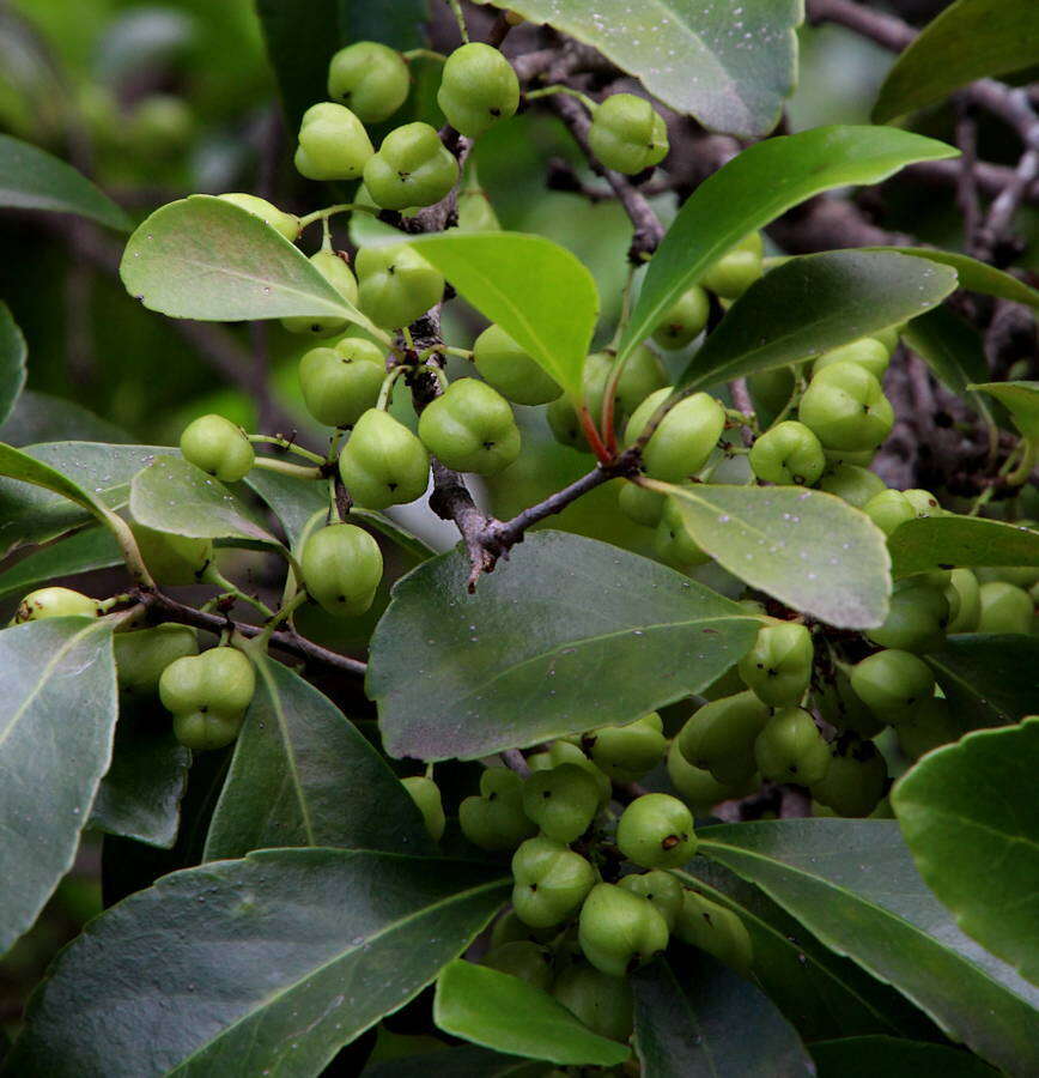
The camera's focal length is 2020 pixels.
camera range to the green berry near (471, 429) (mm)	225
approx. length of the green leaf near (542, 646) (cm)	4
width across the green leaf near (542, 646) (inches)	1
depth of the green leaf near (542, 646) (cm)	23
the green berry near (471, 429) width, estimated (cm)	1
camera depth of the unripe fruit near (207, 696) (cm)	23
